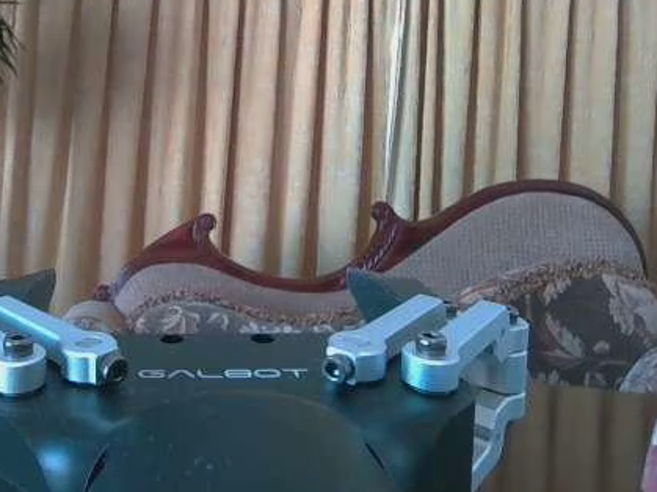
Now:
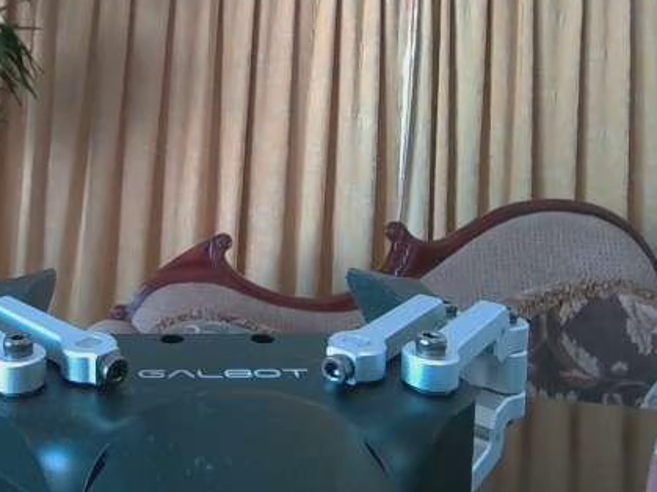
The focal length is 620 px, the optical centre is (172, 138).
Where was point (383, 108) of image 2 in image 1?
[370, 88]
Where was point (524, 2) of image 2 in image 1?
out of view
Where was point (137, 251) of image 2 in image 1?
[120, 231]
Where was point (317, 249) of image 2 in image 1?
[302, 229]
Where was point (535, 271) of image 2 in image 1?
[520, 252]
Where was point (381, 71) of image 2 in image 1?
[369, 49]
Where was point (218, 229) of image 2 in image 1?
[203, 209]
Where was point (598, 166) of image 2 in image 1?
[583, 147]
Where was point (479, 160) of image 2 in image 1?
[465, 140]
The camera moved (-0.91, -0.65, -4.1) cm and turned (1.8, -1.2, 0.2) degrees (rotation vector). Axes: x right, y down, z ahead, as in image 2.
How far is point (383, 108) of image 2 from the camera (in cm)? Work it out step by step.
Match in image 1: (370, 88)
Lens distortion: small
With the camera's turn undone = (370, 88) rotated by (-1.8, 1.2, -0.2) degrees = (384, 107)
Parallax in x = 384 − 383 = 1 px, too small to triangulate
Depth ≈ 254.4 cm
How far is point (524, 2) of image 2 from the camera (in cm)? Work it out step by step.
Match in image 1: out of view, so can't triangulate
Depth ≈ 256.3 cm
